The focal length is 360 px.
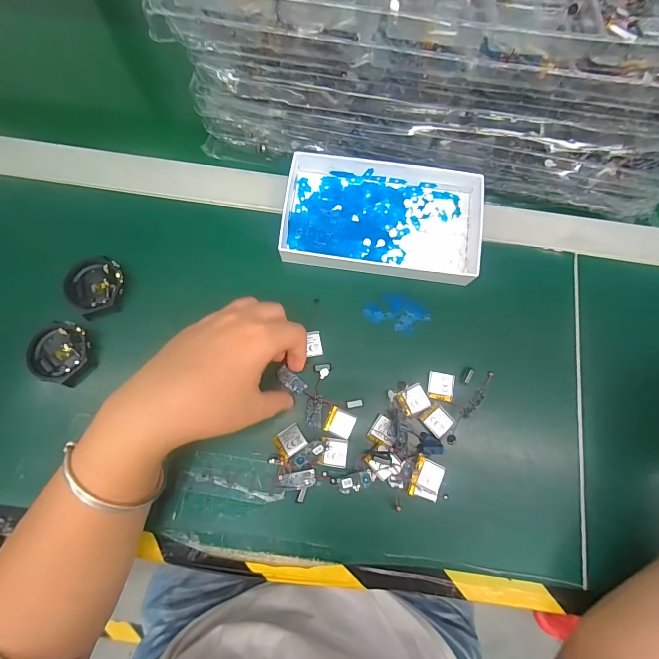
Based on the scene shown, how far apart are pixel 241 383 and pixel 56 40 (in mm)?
733

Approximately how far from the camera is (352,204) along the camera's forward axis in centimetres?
34.0

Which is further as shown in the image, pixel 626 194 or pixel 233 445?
pixel 626 194

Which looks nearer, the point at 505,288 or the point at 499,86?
the point at 499,86

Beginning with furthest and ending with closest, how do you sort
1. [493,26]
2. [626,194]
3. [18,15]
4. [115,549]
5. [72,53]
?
[72,53]
[18,15]
[626,194]
[493,26]
[115,549]

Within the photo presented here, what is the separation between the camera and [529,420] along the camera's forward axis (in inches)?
11.95

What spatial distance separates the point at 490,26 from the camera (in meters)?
0.27

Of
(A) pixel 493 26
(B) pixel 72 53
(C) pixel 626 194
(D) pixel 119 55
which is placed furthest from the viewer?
(D) pixel 119 55

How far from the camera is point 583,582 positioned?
0.28m

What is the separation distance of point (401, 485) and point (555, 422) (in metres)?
0.14

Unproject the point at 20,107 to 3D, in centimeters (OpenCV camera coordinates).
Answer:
(-49.3, -35.3, 56.7)

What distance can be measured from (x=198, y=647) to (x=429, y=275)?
37.3 centimetres

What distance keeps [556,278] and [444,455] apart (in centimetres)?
19.6

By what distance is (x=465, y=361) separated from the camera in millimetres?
310

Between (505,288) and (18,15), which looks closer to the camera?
(505,288)

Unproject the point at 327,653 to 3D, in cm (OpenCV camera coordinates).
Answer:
(-0.1, 25.4, 27.8)

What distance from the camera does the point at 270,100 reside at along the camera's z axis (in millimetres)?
303

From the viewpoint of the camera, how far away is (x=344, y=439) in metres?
0.29

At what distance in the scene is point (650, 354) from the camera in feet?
1.21

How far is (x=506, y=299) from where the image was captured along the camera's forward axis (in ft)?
1.07

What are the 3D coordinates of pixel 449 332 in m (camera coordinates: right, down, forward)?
(0.108, 0.002, 0.318)

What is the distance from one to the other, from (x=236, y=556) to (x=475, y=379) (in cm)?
23.8

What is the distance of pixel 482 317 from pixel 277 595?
0.34 m
